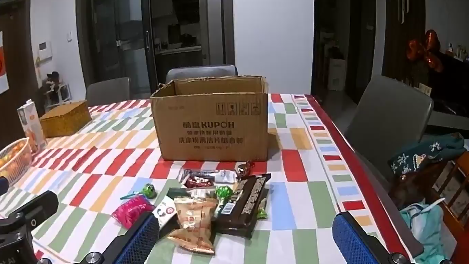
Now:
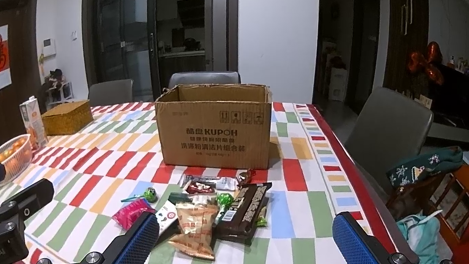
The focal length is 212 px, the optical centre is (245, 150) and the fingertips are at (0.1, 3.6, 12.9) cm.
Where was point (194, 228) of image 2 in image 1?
[193, 222]
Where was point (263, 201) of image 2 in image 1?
[262, 193]
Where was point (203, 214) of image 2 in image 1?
[202, 208]
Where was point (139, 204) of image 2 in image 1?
[138, 201]
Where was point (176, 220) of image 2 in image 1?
[174, 214]
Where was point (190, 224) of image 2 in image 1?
[189, 218]
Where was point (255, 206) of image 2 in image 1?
[254, 198]
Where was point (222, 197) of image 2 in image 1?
[221, 190]
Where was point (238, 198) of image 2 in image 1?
[238, 190]
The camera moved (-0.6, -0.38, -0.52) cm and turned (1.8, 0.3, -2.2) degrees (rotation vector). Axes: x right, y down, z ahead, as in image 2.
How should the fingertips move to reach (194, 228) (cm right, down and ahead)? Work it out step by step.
Same point in image 1: (193, 222)
Lens distortion: small
Corrected for the turn = (193, 222) rotated by (-1.8, -0.3, 2.2) degrees = (188, 228)
Parallax in x = 188 - 194 = -6 px, too small to triangulate
Depth ≈ 26.7 cm
Right of the camera ≈ -6.9 cm
Down from the camera ≈ 10.6 cm
Offset = (right, down, depth) - fingertips = (-6.9, 10.6, 26.7) - (0.1, 3.6, 12.9) = (-7.0, 7.0, 13.8) cm
Between the fingers? no
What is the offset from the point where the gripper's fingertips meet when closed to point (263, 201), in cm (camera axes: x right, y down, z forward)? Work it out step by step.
Same point in image 1: (262, 193)
Lens distortion: small
Corrected for the turn = (262, 193) rotated by (-1.8, -0.3, 2.2) degrees = (259, 201)
Parallax in x = 259 - 263 = -4 px, too small to triangulate
Depth ≈ 36.8 cm
Right of the camera ≈ 3.1 cm
Down from the camera ≈ 9.2 cm
Offset = (right, down, depth) - fingertips = (3.1, 9.2, 36.8) - (0.1, 3.6, 12.9) = (3.0, 5.6, 23.9) cm
Between the fingers? no
